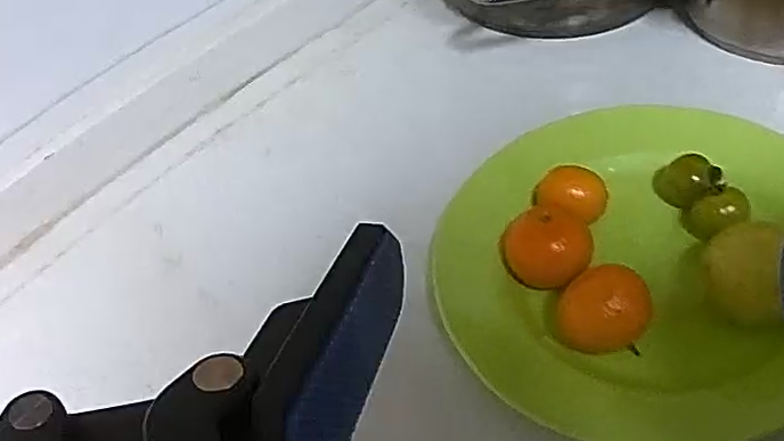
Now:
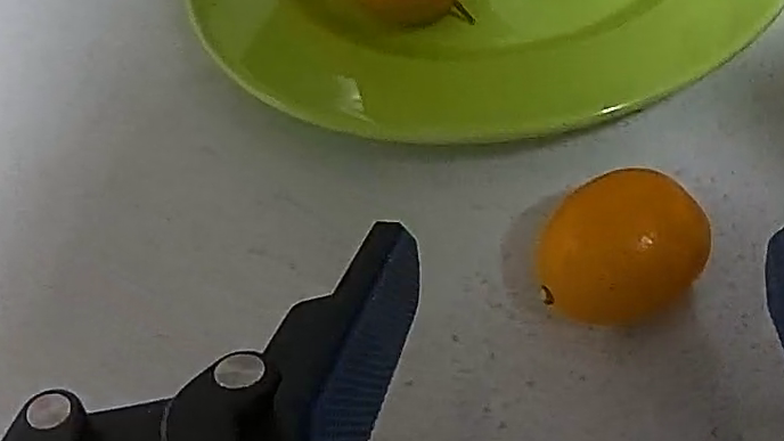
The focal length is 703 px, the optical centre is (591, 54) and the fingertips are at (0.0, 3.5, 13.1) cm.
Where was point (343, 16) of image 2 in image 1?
[544, 329]
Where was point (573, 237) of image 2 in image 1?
out of view
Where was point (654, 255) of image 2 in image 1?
out of view
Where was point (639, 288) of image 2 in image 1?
out of view
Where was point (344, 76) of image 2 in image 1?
[546, 384]
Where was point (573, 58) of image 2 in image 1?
[703, 404]
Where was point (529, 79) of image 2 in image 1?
[671, 413]
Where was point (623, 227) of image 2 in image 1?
out of view
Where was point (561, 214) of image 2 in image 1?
out of view
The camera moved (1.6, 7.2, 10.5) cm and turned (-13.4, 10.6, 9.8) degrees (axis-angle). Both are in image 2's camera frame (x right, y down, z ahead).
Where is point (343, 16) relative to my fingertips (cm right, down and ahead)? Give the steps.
In image 1: (544, 329)
Lens distortion: too large to triangulate
Depth by eye ~ 21.3 cm
Right of the camera ~ -7.9 cm
Down from the camera ~ -1.2 cm
From the fingertips = (right, down, depth) - fingertips = (-7.9, -1.2, 21.3) - (0.0, 3.5, 13.1) = (-7.9, -4.7, 8.2) cm
If I closed now, would that point be between the fingertips? no
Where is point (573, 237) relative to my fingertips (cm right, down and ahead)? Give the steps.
In image 1: out of view, so can't triangulate
Depth by eye ~ 13.9 cm
Right of the camera = (x - centre x) * depth / focal length = (573 - 591) * 13.9 / 703 = -0.4 cm
Down from the camera = (y - centre y) * depth / focal length = (237 - 54) * 13.9 / 703 = 3.6 cm
From the fingertips = (right, down, depth) - fingertips = (-0.4, 3.6, 13.9) - (0.0, 3.5, 13.1) = (-0.4, 0.1, 0.8) cm
If I closed now, would that point be between the fingertips? maybe
